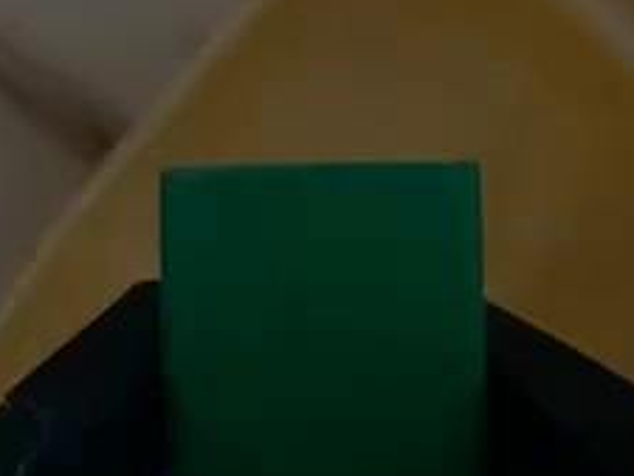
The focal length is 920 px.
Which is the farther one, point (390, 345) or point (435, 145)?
point (435, 145)

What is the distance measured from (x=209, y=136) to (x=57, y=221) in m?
0.039

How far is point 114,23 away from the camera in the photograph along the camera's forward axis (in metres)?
0.194

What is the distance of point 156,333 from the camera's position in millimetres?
90

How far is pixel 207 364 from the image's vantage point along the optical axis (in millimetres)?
84

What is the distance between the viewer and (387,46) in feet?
0.657

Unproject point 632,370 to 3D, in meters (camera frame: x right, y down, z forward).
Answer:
(0.063, 0.026, 0.193)

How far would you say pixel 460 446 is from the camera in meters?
0.085

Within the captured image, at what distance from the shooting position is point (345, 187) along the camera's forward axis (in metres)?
0.084

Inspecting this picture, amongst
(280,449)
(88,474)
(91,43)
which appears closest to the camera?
(88,474)

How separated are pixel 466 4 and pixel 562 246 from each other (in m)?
0.058

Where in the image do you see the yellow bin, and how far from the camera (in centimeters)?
[553, 136], 20.7 centimeters

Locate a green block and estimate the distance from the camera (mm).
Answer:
[322,325], 84 mm

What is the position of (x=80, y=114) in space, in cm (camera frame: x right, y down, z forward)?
(-5.2, -2.7, 19.6)

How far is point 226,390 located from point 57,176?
127mm

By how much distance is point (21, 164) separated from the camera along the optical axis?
0.195m

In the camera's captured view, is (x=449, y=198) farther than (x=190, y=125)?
No

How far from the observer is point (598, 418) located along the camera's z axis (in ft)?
0.248

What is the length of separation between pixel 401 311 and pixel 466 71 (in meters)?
0.130
